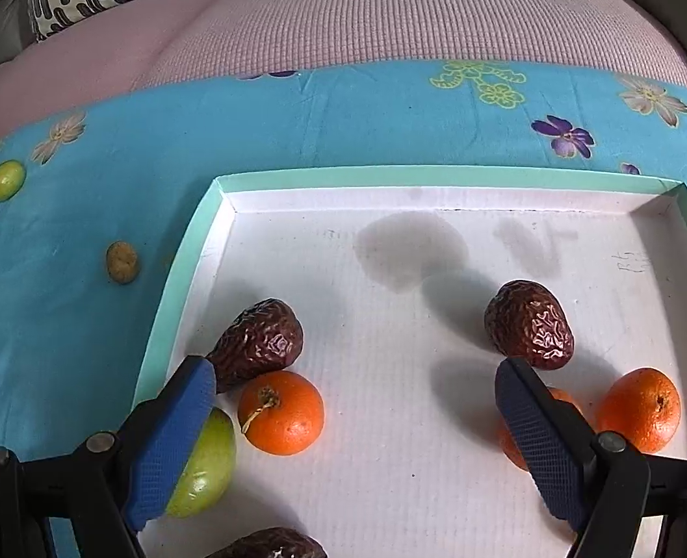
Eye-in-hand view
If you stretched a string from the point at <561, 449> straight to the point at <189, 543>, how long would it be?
16.6 centimetres

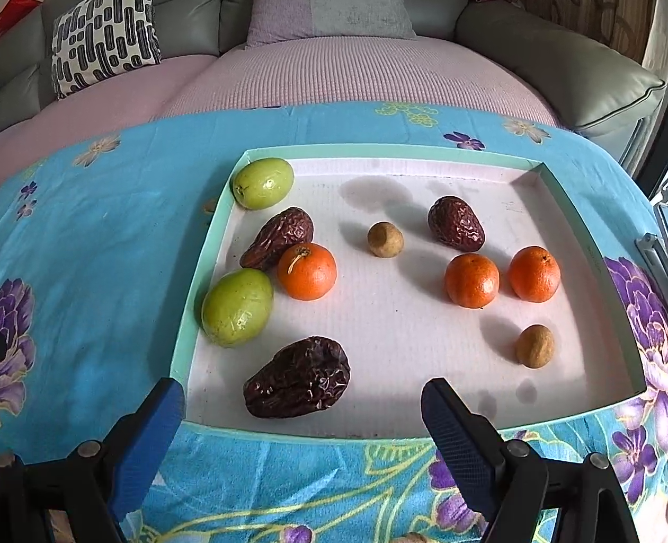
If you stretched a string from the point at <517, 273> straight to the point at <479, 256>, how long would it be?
3.6 centimetres

